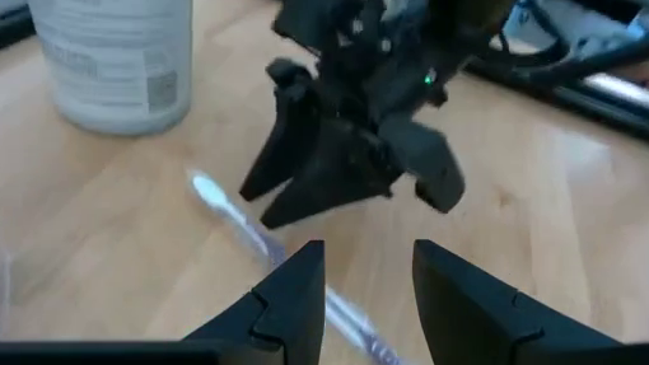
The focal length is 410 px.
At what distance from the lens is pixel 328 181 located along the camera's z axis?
0.246m

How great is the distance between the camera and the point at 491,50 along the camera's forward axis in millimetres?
552

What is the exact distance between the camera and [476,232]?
0.338 meters

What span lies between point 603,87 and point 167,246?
0.581 meters

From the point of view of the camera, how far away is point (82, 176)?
0.288 meters

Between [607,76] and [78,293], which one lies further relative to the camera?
[607,76]

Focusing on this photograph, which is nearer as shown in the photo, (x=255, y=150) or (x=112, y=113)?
(x=112, y=113)

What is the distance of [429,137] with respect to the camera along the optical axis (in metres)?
0.196

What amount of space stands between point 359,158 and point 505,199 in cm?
20.8

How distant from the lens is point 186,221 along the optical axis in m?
0.282

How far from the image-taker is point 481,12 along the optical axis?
0.710ft

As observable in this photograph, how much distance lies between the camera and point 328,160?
0.785 feet

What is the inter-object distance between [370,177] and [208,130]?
0.171 meters

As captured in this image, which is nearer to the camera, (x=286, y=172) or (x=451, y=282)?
(x=451, y=282)

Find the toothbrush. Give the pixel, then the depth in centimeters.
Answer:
(252, 232), 27.5 centimeters

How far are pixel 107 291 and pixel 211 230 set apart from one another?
0.072 m

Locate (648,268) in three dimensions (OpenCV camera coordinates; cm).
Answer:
(28.3, 7.6, 35.3)

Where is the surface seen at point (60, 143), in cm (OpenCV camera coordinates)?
(-19.4, -2.9, 30.3)
